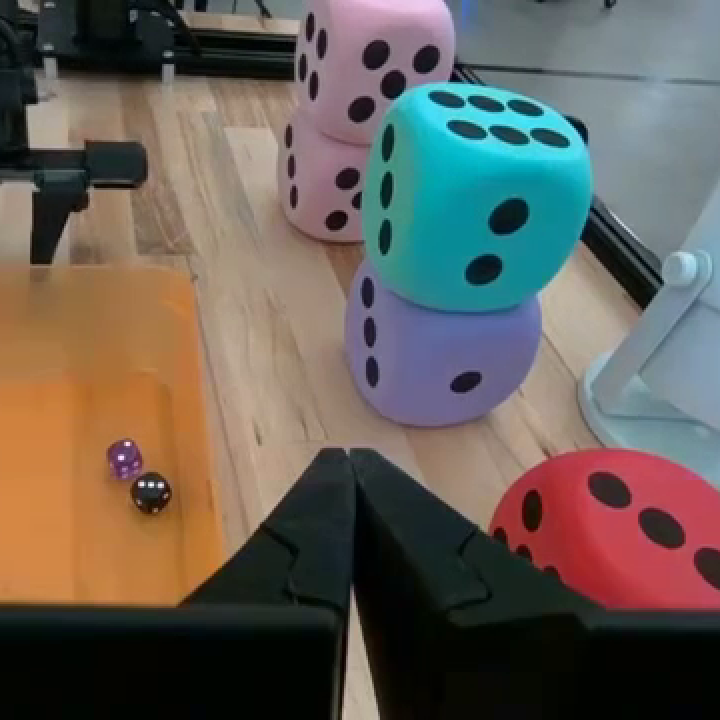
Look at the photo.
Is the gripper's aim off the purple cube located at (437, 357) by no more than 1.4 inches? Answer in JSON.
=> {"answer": false}
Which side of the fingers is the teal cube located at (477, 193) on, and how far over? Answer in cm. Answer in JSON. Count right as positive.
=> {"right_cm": 7}
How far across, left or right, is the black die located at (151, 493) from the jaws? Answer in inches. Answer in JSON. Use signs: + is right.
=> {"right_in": -3}
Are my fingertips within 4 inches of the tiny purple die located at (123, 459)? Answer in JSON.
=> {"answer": false}
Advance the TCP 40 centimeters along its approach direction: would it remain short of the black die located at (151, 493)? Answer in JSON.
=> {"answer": false}
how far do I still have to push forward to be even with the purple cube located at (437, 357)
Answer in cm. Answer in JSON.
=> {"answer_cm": 21}
